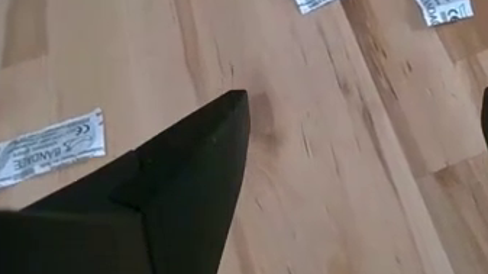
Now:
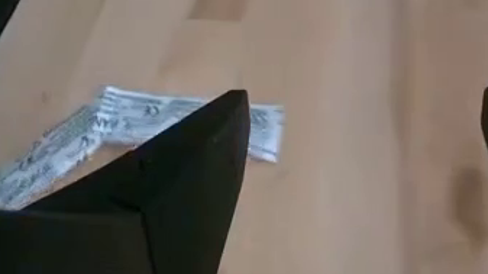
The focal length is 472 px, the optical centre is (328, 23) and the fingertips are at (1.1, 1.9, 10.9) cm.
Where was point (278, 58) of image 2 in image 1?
[87, 71]
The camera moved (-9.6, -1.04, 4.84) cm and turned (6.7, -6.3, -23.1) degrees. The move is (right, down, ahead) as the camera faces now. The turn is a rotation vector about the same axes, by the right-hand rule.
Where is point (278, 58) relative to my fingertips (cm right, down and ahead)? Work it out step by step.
In image 1: (87, 71)
Lens distortion: small
Corrected for the turn = (87, 71) rotated by (-6.7, 6.3, 23.1) degrees = (136, 37)
Shift in x = 136 - 278 = -142 px
Pixels from centre = 136 - 328 = -192 px
Depth = (focal length * move right - pixels from centre * move ahead) / shift = (472 * (-9.6) - (-192) * 4.84) / (-142) = (-4531.2 - (-929.28)) / (-142) = -3601.92 / (-142) = 25.4 cm
Right of the camera = (x - centre x) * depth / focal length = (278 - 328) * 25.4 / 472 = -2.7 cm
Down from the camera = (y - centre y) * depth / focal length = (58 - 23) * 25.4 / 472 = 1.9 cm
Offset = (right, down, depth) - fingertips = (-2.7, 1.9, 25.4) - (1.1, 1.9, 10.9) = (-3.8, 0.0, 14.5) cm
Between the fingers? no
